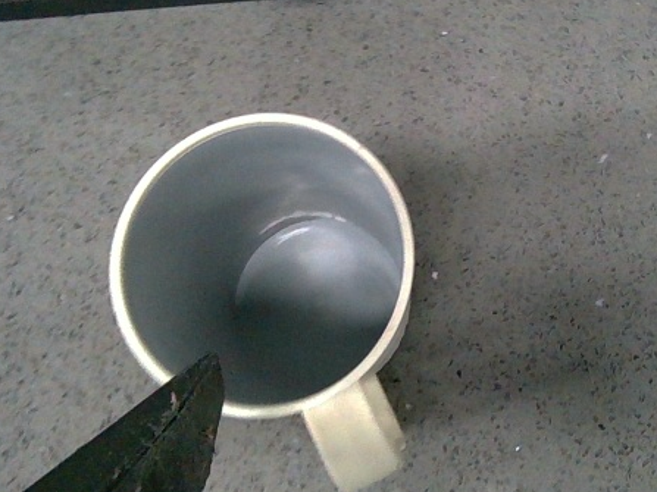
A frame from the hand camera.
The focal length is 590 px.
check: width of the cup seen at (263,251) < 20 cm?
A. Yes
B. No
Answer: A. Yes
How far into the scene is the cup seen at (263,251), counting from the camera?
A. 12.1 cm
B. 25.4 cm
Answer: B. 25.4 cm
